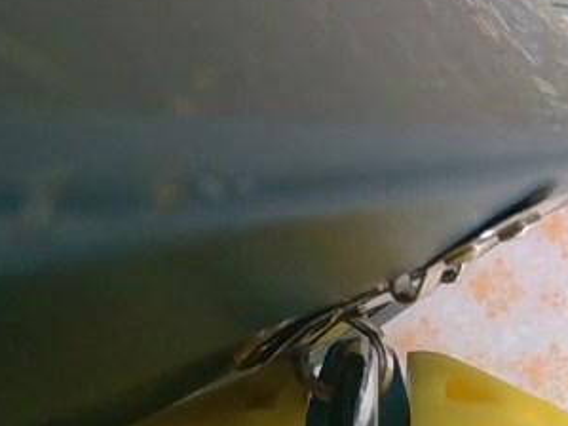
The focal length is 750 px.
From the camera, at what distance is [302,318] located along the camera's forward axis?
0.258ft

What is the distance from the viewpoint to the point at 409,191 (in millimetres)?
66

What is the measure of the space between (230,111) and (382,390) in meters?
0.044

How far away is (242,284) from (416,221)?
21 millimetres

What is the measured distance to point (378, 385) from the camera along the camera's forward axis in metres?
0.078

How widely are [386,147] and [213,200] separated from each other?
0.83 inches

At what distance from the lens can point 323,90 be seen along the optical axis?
2.42 inches

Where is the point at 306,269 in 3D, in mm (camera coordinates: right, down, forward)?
(2, 5, 66)

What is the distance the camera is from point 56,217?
1.63 inches

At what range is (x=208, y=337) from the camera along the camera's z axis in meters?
0.066

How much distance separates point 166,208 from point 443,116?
38 mm

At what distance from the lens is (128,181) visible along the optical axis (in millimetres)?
44

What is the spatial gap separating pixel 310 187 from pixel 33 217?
0.022m

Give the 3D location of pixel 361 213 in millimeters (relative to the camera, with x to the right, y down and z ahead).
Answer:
(7, 0, 62)

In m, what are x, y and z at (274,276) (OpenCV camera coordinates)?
(-0.001, 0.005, 0.062)

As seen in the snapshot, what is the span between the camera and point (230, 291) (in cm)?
6.0

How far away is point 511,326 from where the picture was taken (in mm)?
720
